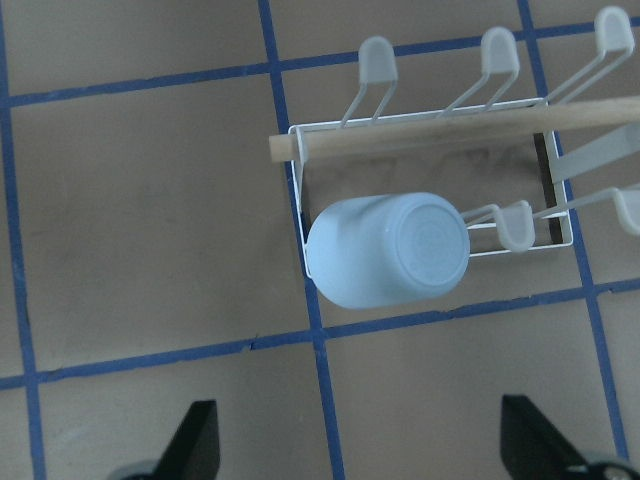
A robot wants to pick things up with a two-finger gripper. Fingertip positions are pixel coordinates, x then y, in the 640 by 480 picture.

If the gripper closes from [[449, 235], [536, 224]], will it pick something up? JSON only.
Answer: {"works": false, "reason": "blocked"}

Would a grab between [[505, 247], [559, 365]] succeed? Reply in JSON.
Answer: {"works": false, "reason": "finger_hits_object"}

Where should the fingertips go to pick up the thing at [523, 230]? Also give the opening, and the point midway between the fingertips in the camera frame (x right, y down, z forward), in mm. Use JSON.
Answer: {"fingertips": [[480, 184], [504, 280]], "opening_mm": 58, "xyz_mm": [100, -5, 273]}

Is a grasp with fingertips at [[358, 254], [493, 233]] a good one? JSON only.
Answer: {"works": false, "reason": "blocked"}

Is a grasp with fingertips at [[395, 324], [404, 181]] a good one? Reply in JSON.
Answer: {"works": true}

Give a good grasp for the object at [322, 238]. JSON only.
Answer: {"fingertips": [[357, 194], [407, 313]]}

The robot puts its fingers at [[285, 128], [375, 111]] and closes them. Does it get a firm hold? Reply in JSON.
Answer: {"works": false, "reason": "finger_hits_object"}

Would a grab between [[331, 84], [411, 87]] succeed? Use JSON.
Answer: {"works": true}

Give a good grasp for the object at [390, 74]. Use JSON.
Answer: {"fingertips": [[335, 88], [404, 82]]}

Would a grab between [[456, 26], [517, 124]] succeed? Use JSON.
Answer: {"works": true}

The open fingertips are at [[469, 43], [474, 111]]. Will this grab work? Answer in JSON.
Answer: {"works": true}

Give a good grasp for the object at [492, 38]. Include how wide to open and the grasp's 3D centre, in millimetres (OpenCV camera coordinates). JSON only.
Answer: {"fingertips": [[450, 51], [518, 104]], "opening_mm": 52, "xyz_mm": [98, -98, 280]}

